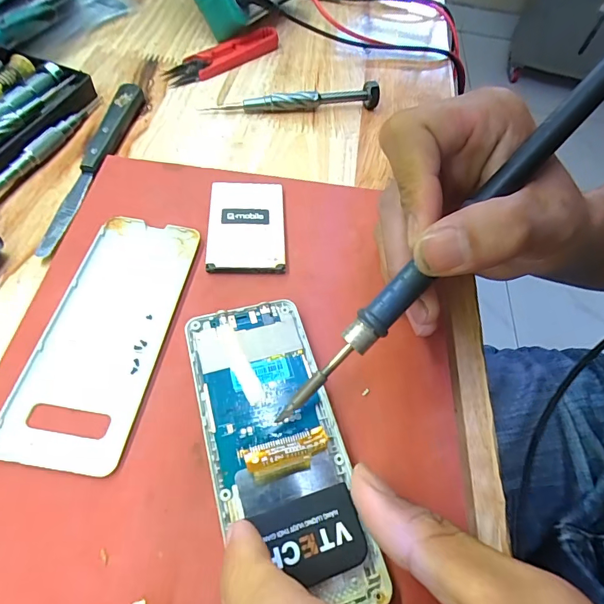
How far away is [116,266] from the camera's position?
201 mm

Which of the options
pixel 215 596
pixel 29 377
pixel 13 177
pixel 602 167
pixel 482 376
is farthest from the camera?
pixel 602 167

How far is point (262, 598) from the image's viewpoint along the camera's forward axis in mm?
91

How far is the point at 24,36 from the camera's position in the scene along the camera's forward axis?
0.281 m

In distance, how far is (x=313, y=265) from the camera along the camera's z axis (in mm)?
215

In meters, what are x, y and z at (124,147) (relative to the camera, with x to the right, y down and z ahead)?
(-0.110, -0.096, 0.255)

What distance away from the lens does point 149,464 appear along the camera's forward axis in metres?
0.155

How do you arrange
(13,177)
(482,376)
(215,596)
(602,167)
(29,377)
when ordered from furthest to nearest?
(602,167)
(13,177)
(482,376)
(29,377)
(215,596)

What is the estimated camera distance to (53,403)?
0.164m

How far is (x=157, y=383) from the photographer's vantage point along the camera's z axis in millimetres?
173

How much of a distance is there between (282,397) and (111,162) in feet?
0.583

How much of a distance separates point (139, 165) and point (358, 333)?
17.6 centimetres

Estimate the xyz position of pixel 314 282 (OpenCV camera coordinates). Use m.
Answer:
(0.006, -0.010, 0.209)

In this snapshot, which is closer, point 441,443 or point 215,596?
point 215,596

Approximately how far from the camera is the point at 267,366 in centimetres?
17.4

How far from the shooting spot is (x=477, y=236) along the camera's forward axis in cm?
13.7

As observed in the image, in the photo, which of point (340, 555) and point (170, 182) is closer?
point (340, 555)

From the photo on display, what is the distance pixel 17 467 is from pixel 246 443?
0.273 ft

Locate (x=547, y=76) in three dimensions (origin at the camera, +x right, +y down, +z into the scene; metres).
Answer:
(1.048, -0.966, 1.752)

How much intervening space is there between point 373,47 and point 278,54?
3.10 inches

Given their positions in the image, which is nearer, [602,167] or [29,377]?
[29,377]

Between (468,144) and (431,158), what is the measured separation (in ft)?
0.068

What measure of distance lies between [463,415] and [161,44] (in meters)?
0.345
